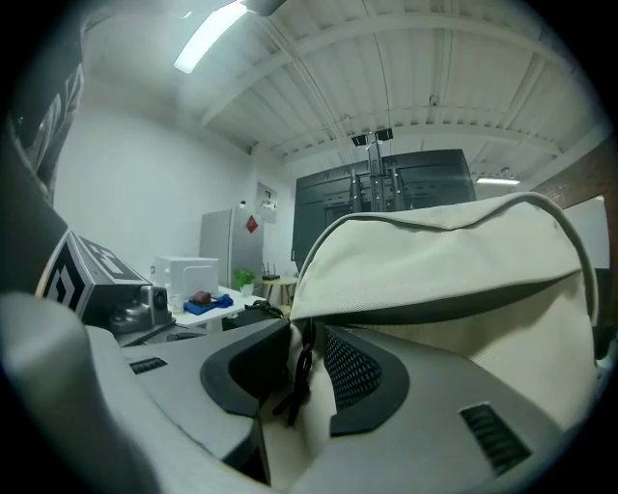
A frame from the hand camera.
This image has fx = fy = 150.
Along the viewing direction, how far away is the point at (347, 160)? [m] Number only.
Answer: 2.57
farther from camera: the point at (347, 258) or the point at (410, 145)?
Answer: point at (410, 145)
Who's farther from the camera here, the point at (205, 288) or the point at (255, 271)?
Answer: point at (255, 271)
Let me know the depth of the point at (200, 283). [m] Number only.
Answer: 0.75
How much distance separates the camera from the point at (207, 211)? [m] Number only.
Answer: 1.60
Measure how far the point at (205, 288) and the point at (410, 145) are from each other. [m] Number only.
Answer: 3.28
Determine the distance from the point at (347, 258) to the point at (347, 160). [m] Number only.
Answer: 3.05
